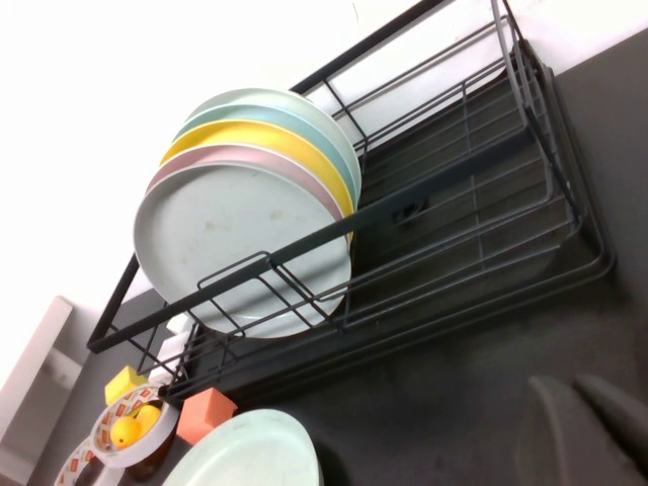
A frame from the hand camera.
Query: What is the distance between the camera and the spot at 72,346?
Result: 100.8cm
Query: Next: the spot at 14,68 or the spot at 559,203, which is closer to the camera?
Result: the spot at 559,203
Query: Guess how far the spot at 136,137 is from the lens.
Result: 73.9cm
